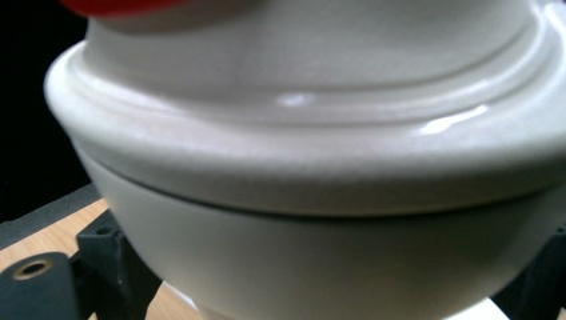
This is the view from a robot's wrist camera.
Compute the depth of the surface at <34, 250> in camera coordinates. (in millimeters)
463 millimeters
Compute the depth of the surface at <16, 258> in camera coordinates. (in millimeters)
450 millimeters
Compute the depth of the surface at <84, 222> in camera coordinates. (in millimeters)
517 millimeters
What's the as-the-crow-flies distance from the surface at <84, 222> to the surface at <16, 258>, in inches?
3.9 inches
